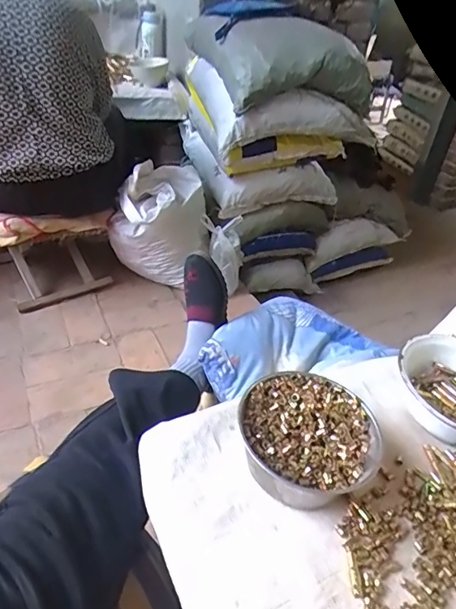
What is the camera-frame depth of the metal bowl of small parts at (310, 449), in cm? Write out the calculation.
Edges: (242, 439), (382, 439)
Actual size across the view ≈ 16.2 cm
Size in the image = 382 - 242 = 140 px
Focal length ≈ 460 px
Depth = focal length · actual size / size in the image = 460 · 16.2 / 140 = 53.2 cm
